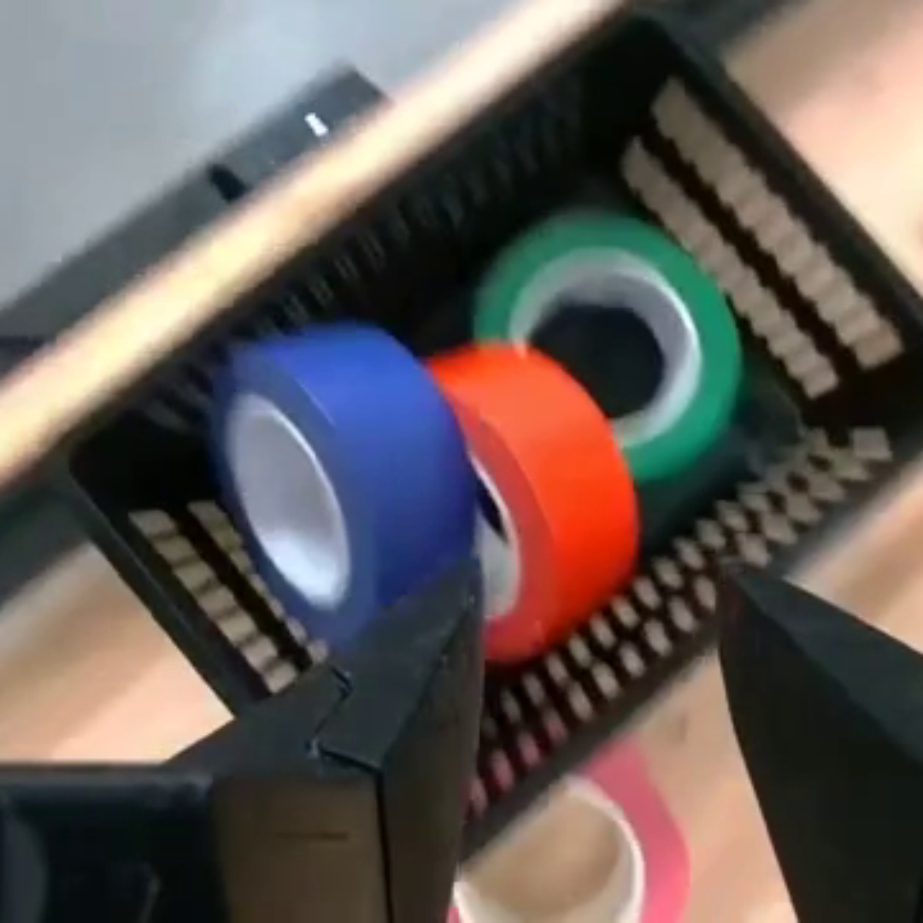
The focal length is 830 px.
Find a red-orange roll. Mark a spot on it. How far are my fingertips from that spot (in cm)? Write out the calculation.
Where the fingertips would meet: at (604, 614), depth ≈ 11.0 cm
Red-orange roll: at (547, 488), depth ≈ 15.1 cm
Forward = object depth - fingertip depth = 15.1 - 11.0 = 4.1 cm
Right of the fingertips ≈ -0.6 cm
Down from the fingertips ≈ -1.6 cm
Total distance = sqrt(forward^2 + right^2 + down^2) = sqrt(4.1^2 + (-0.6)^2 + (-1.6)^2) = 4.4 cm
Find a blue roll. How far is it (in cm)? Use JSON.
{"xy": [337, 475], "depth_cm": 14.4}
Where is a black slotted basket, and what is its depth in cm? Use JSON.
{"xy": [826, 462], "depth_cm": 19.0}
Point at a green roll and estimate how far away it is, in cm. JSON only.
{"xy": [626, 324], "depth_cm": 20.3}
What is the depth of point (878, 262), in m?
0.170
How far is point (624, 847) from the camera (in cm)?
20.0
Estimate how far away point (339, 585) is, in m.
0.156
